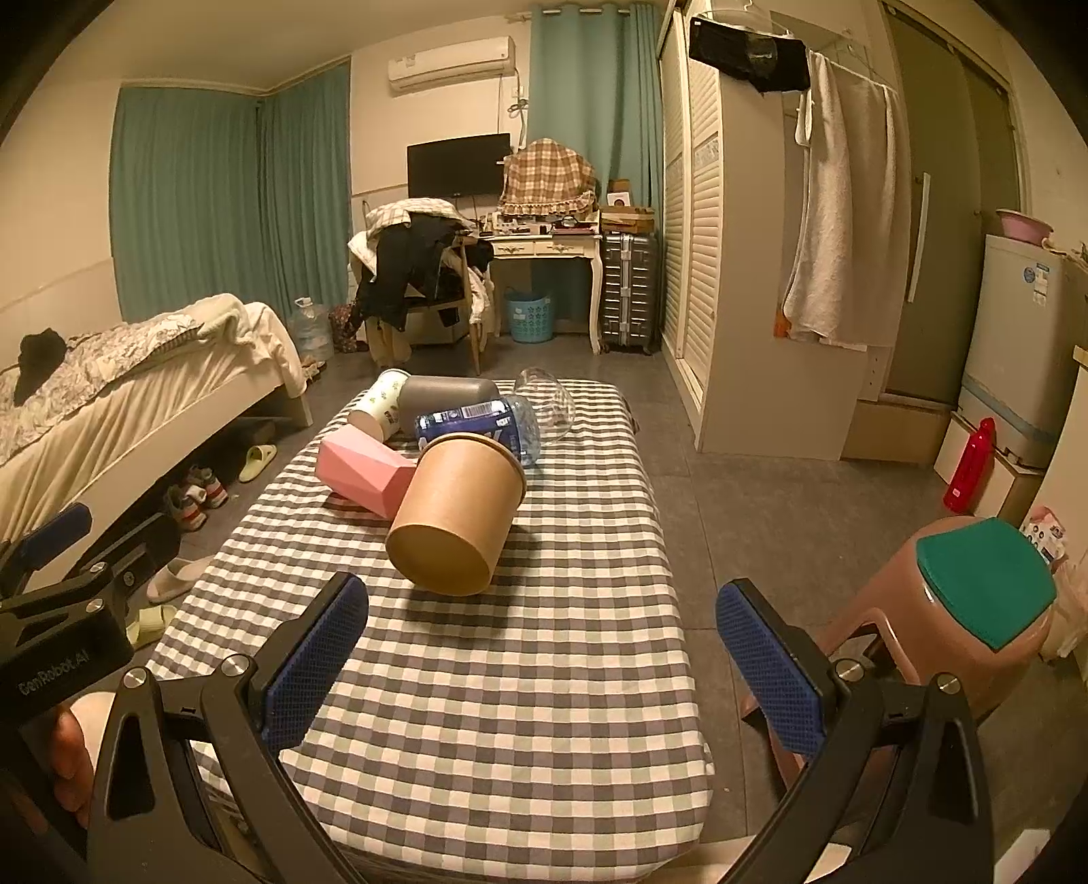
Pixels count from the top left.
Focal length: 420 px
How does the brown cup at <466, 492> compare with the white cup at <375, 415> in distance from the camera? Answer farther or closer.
closer

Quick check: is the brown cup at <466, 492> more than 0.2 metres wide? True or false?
false

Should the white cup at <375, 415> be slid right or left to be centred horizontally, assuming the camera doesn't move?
right

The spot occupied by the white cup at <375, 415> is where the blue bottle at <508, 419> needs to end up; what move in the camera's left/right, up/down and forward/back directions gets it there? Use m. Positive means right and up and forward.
[-0.152, +0.011, +0.057]

